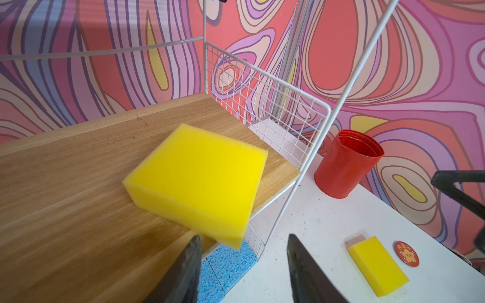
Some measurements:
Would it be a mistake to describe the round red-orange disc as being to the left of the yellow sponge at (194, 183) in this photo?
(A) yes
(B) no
(A)
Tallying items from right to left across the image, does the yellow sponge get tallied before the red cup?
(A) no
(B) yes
(A)
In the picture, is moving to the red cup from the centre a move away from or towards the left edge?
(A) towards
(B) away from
(B)
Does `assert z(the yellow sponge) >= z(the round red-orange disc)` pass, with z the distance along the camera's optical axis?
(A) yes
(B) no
(B)
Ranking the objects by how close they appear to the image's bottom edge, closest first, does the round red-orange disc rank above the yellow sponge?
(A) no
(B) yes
(B)
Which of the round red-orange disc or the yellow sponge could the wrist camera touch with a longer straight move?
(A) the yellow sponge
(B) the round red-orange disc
(B)
